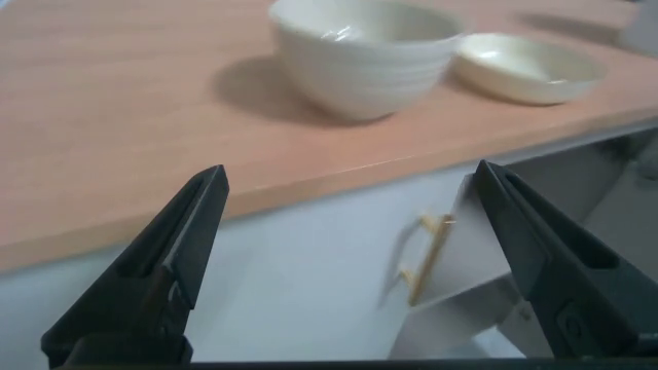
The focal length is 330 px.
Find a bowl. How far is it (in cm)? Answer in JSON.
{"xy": [365, 51], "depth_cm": 18.2}
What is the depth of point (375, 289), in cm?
37.1
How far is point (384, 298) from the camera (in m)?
0.40
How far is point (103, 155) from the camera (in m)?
0.19
